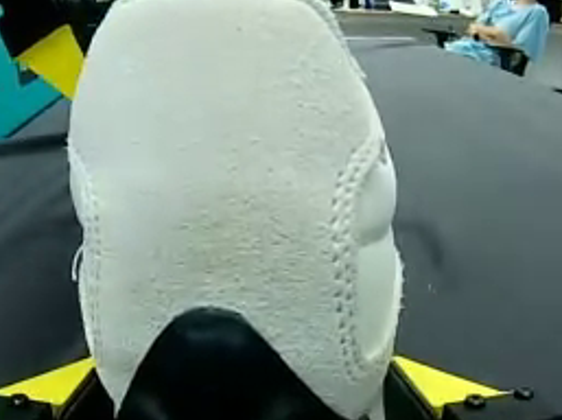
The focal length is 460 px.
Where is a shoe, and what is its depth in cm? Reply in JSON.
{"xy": [230, 158], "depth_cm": 7.6}
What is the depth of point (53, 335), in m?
0.163
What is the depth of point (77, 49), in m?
0.137
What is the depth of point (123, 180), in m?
0.078
